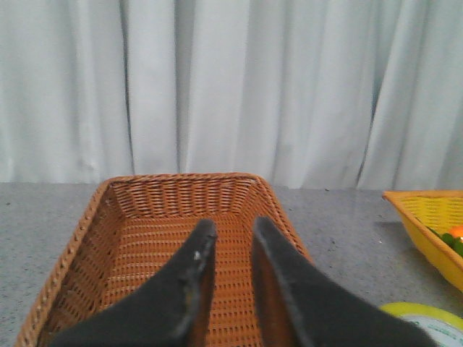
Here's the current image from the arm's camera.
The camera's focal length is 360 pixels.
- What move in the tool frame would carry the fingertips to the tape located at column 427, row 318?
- Right 17.6 cm; down 17.4 cm; forward 15.1 cm.
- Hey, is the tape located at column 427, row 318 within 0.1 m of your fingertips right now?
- No.
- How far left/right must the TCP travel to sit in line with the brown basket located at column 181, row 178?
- Left 7.1 cm.
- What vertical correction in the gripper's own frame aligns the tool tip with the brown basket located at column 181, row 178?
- Down 14.6 cm.
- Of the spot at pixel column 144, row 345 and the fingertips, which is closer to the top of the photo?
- The fingertips.
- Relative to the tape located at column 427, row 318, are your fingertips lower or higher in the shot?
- Higher.
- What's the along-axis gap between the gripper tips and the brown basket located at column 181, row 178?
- 39.9 cm.
